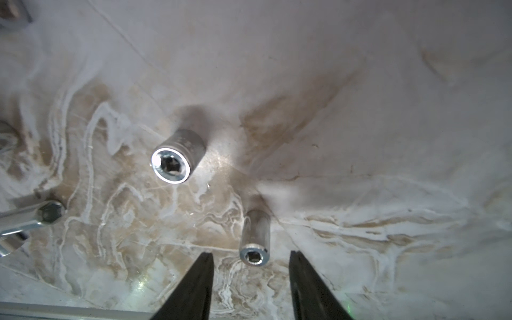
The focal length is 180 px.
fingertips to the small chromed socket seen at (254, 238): 1.1cm
